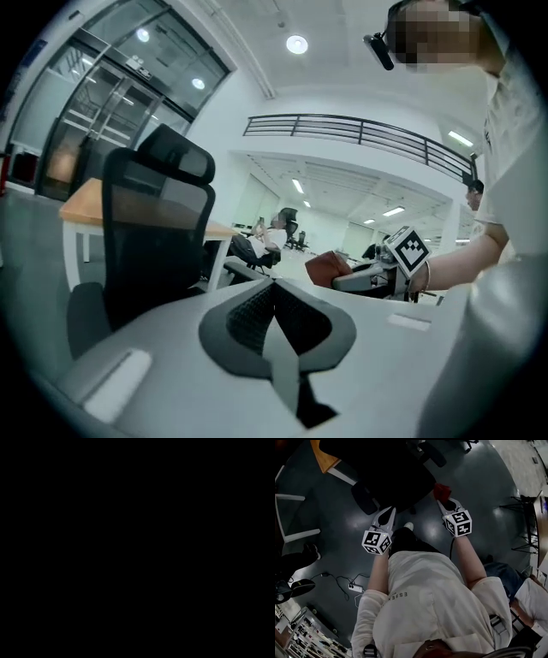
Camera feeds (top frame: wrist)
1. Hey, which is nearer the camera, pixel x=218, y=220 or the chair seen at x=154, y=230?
chair seen at x=154, y=230
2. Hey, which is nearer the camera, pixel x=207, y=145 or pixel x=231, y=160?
pixel x=207, y=145
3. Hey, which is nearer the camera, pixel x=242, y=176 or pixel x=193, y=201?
pixel x=193, y=201
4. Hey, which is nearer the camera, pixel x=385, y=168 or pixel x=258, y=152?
pixel x=385, y=168
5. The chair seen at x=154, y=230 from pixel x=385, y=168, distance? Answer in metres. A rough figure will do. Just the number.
2.8
